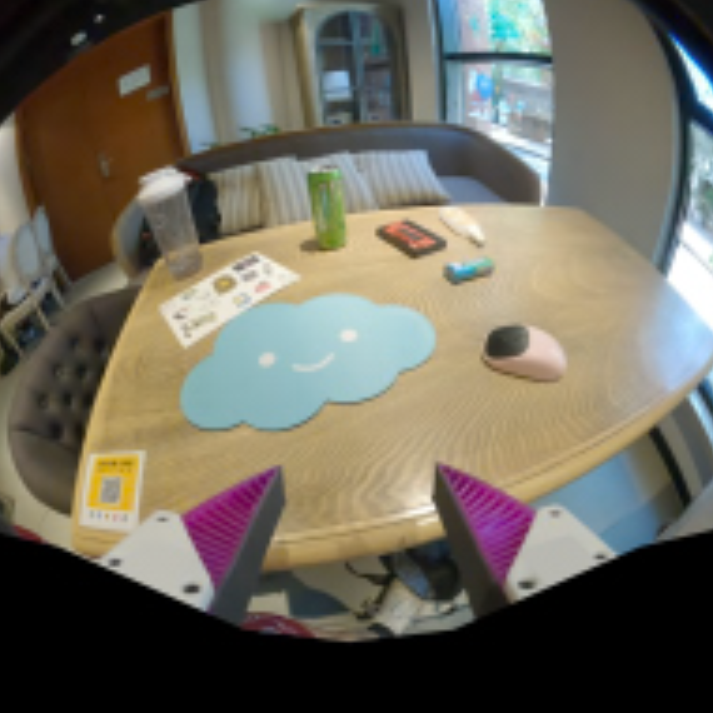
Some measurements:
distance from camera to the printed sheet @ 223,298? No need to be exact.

50 cm

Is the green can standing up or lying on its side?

The green can is standing upright.

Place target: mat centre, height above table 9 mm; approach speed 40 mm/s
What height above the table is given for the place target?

9 mm

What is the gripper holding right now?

The gripper isn't holding anything.

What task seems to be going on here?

It isn't clear, but the gripper may be about to pick up or arrange items on the table, such as moving the mouse onto the mat.

